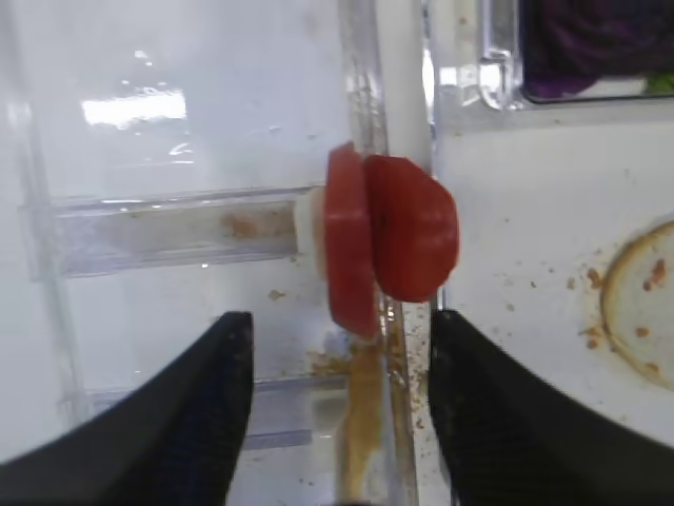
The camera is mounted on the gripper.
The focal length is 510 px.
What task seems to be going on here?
A gripper seems to be handling sliced food around clear containers.
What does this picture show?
Two dark gripper fingers are near red pieces that look like tomato slices, resting on the edges of clear plastic containers, with a dark purple food in a container at the top right.
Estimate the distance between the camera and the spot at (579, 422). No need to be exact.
approx. 7 centimeters
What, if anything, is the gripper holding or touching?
It does not appear to be holding anything; the red pieces lie just beyond its open fingers.
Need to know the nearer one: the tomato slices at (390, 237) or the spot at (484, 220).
the tomato slices at (390, 237)
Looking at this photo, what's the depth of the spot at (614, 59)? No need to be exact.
approx. 24 centimeters
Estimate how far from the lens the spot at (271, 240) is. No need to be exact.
approx. 27 centimeters
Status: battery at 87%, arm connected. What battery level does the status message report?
87%
